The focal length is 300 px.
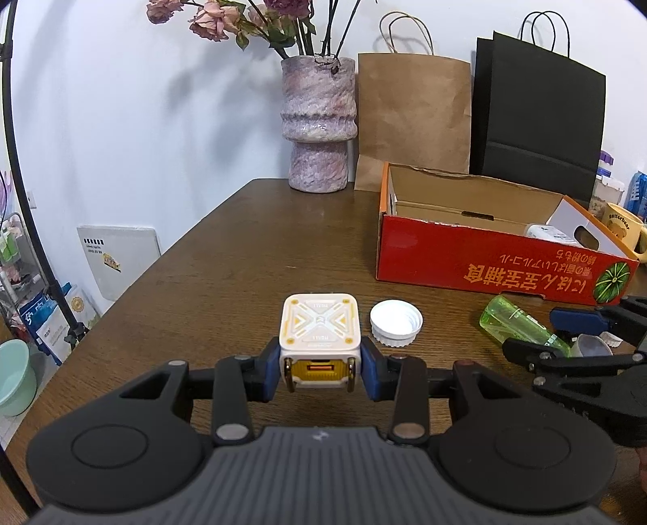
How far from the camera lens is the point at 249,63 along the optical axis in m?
0.512

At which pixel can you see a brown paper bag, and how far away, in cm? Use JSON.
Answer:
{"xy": [417, 109], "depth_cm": 45.5}

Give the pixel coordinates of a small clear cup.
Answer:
(593,345)

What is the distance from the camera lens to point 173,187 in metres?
0.701

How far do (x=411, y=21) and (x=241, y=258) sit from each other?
1.759ft

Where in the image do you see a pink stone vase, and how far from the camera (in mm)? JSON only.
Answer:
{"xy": [320, 121], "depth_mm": 445}

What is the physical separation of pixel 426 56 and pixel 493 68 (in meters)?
0.121

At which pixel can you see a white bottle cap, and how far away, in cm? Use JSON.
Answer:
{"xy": [396, 323], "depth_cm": 22.3}

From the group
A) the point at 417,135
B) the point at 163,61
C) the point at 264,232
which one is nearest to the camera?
the point at 264,232

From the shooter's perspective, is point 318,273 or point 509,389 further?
point 318,273

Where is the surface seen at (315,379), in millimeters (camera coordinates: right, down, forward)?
(-3, 52, 138)

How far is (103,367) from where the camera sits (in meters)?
0.193

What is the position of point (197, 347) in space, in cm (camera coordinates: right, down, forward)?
(-10.0, 6.3, 22.2)

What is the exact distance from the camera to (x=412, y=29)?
1.378 ft

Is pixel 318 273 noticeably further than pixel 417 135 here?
No

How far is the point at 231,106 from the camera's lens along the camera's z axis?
57.0 cm

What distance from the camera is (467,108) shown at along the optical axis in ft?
1.430

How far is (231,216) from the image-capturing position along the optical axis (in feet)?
1.448

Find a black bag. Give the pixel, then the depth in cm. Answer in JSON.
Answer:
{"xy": [542, 113], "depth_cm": 36.0}

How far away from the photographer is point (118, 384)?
182 millimetres

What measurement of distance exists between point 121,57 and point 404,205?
0.810 m

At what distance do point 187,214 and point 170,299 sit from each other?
540 millimetres
